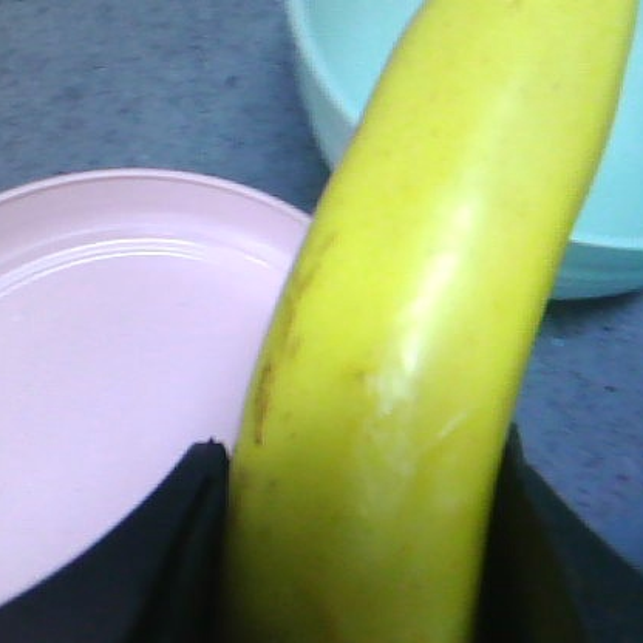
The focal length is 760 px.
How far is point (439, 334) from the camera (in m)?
0.103
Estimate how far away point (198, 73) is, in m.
0.336
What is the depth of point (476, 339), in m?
0.106
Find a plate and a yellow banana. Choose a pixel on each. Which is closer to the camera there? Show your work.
Plate: pixel (42, 402), depth ~ 25.8 cm
Yellow banana: pixel (415, 371), depth ~ 10.1 cm
Depths: 10.1 < 25.8
Closer: yellow banana
